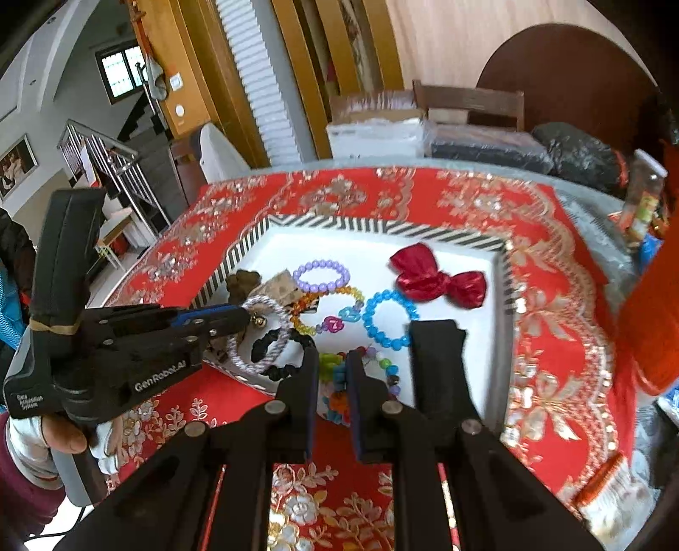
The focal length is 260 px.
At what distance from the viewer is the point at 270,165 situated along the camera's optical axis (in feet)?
3.92

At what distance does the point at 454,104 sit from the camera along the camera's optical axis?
0.61 metres

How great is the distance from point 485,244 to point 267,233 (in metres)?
0.30

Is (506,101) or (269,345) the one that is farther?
(506,101)

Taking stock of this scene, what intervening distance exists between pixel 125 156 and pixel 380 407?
2.53m

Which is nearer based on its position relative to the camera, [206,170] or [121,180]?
[206,170]

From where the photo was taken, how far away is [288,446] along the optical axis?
0.07 metres

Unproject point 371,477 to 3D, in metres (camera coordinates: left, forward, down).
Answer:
(-0.033, 0.158, 0.143)

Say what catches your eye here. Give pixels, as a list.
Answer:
- bright loom-band bracelet (329, 365)

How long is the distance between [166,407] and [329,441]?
0.19 meters

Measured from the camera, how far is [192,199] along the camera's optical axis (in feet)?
4.10

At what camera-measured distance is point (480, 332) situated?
0.21 meters

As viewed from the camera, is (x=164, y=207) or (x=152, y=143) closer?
(x=164, y=207)

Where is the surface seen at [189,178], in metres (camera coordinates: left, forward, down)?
(0.739, 1.160, -0.600)

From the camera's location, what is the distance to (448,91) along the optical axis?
1.917 feet

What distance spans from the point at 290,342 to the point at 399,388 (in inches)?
4.60

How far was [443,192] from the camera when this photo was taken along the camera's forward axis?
15.43 inches

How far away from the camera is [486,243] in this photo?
25.2 cm
